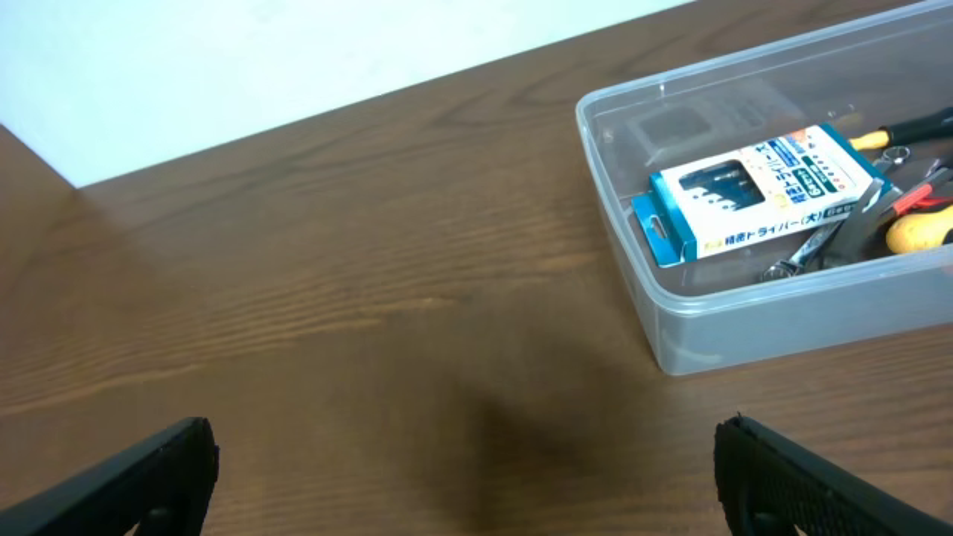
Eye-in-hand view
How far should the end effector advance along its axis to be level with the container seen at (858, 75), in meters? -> Around 0.300m to go.
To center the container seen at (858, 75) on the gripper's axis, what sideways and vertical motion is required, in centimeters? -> The gripper should go 27.3cm to the right and 4.5cm up.
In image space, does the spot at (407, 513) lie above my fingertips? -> No.
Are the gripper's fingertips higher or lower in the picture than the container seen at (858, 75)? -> The gripper's fingertips are lower in the picture.
